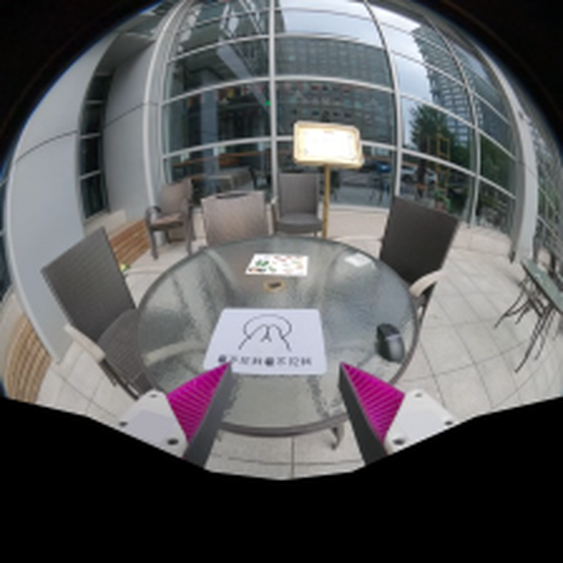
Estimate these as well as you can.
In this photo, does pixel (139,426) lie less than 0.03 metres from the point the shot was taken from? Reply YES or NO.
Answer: NO.
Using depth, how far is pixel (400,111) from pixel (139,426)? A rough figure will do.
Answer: 3.6 metres.
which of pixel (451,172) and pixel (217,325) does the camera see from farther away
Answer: Pixel (451,172).
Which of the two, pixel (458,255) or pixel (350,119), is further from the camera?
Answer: Pixel (458,255).
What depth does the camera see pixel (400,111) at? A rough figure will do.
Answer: 2.0 metres.
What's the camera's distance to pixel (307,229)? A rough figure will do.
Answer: 2.4 metres.
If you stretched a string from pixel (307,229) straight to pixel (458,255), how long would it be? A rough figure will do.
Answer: 2.7 metres.
